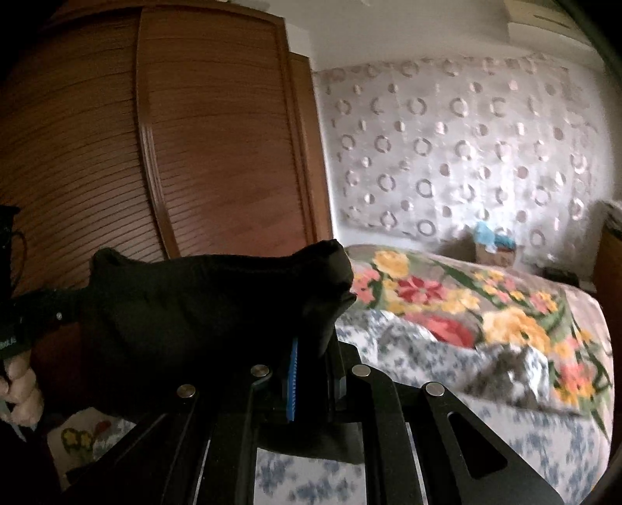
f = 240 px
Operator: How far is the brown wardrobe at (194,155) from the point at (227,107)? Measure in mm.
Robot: 255 millimetres
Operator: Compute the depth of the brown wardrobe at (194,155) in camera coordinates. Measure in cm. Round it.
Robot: 75 centimetres
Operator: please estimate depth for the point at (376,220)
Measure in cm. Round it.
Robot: 190 centimetres
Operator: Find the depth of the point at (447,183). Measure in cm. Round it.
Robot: 141 centimetres
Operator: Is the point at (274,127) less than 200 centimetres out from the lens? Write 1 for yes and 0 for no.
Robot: 1
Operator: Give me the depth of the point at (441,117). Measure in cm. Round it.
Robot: 123 centimetres
